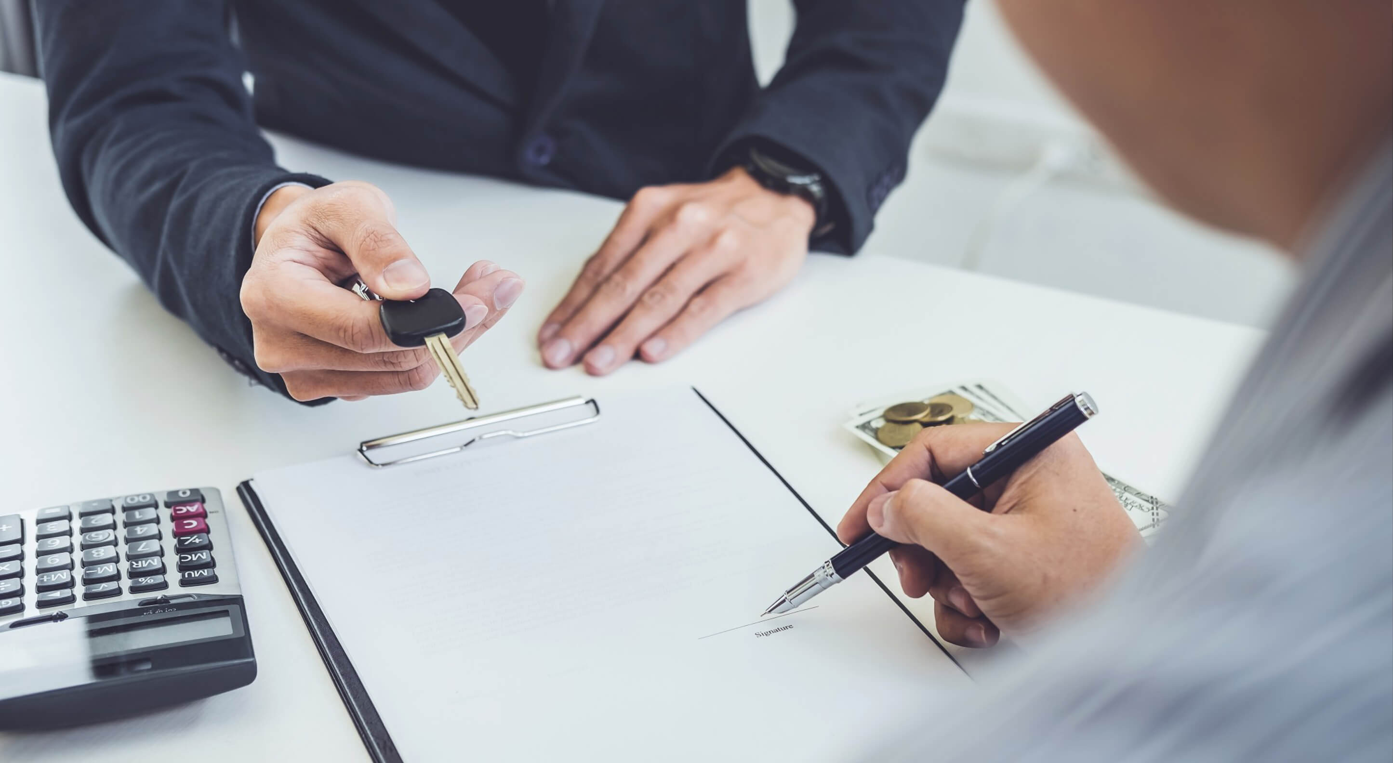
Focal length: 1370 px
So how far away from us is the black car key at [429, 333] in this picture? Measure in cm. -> Approximately 49.1 centimetres
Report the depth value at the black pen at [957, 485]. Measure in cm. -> Approximately 50.4 centimetres
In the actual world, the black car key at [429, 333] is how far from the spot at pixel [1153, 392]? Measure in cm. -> Approximately 36.4 centimetres
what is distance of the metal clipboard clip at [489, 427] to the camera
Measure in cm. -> Approximately 60.0 centimetres
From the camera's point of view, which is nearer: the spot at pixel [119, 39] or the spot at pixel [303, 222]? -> The spot at pixel [303, 222]
